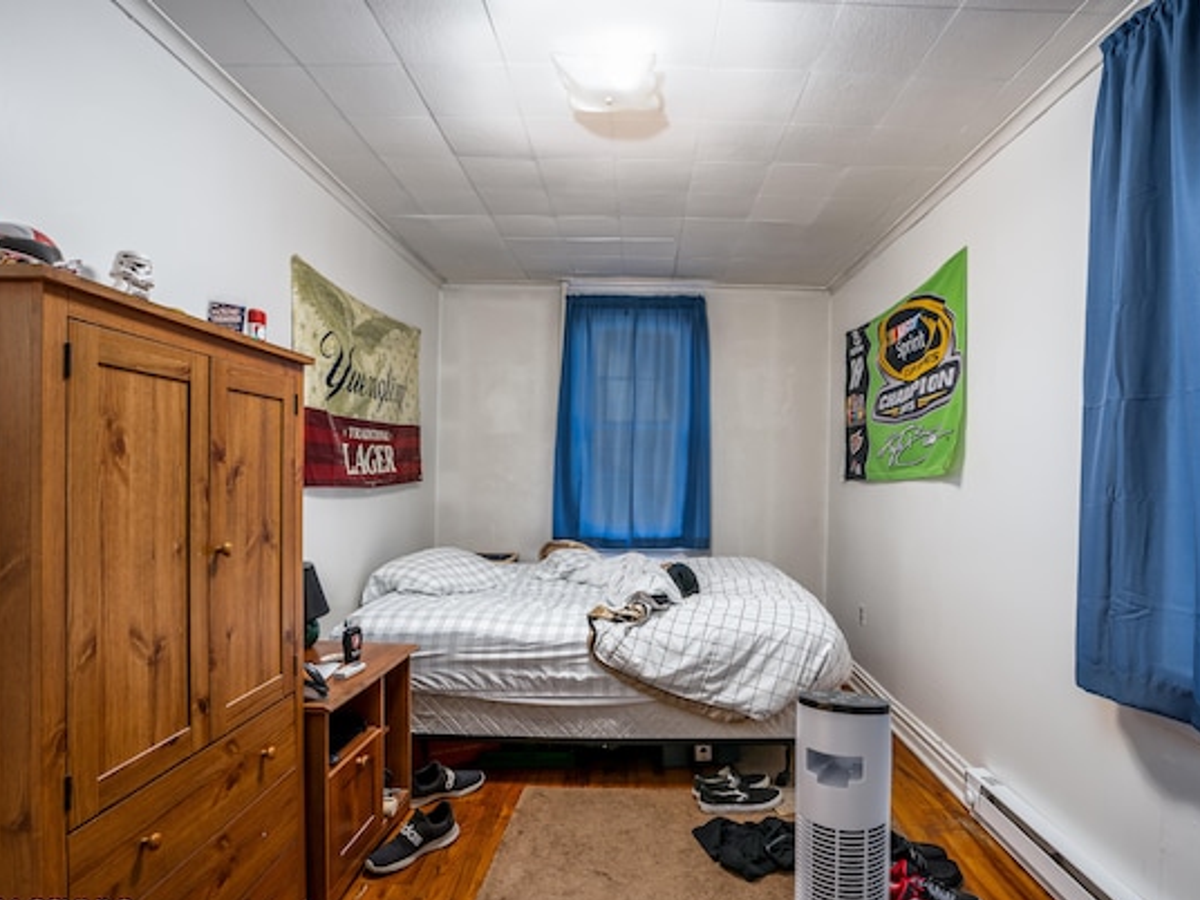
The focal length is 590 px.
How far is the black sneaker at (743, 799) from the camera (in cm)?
227.5
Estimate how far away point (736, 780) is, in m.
2.369
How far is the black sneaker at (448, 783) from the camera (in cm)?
237.3
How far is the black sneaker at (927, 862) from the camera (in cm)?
183.1
